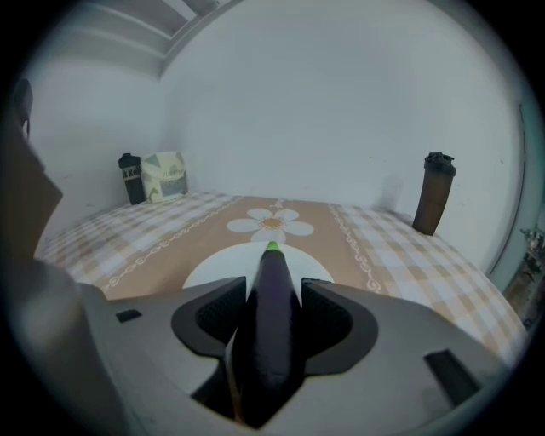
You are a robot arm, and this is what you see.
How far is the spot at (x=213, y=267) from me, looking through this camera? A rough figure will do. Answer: The spot at (x=213, y=267) sits about 14 cm away.
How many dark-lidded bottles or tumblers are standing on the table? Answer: Two
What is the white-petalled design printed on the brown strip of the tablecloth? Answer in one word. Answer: Flower
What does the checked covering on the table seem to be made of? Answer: It seems to be made of fabric or a cloth-like material.
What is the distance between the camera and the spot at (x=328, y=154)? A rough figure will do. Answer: I'd say 37 cm.
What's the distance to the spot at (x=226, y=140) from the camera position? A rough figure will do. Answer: The camera is 43 cm from the spot at (x=226, y=140).
